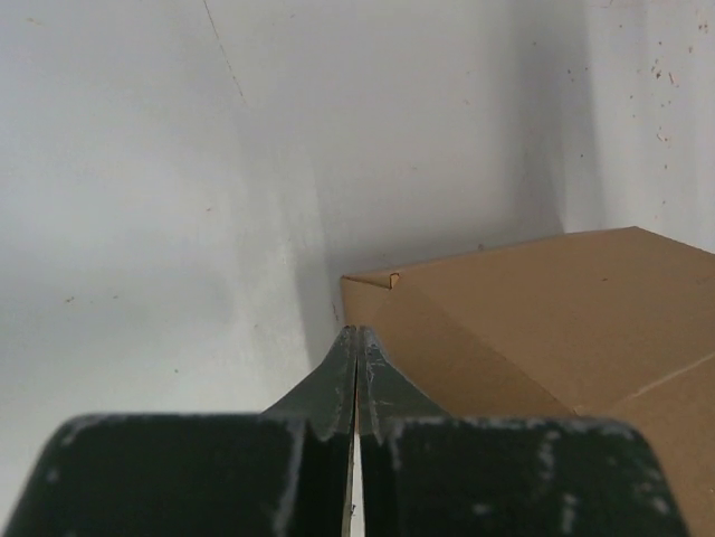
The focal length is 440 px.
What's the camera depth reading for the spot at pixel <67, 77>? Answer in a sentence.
The spot at pixel <67, 77> appears at a camera distance of 15.9 centimeters.
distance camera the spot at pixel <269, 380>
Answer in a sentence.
The range from the camera to the spot at pixel <269, 380> is 20.7 centimeters.
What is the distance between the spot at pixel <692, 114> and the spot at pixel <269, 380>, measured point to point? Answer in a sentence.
The estimated distance from the spot at pixel <269, 380> to the spot at pixel <692, 114> is 41.5 centimeters.
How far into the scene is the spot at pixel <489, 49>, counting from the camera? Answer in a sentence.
The distance between the camera and the spot at pixel <489, 49> comes out to 25.7 centimeters.
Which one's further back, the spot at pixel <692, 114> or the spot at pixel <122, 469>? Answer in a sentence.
Between the spot at pixel <692, 114> and the spot at pixel <122, 469>, the more distant from the lens is the spot at pixel <692, 114>.
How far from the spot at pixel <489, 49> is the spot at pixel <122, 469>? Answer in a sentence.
distance from the spot at pixel <122, 469> to the spot at pixel <489, 49> is roughly 28.6 centimeters
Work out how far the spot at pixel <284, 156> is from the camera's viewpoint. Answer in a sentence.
Measured from the camera, the spot at pixel <284, 156> is 20.0 centimeters away.
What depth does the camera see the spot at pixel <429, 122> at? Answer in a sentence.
The spot at pixel <429, 122> has a depth from the camera of 23.9 centimeters.
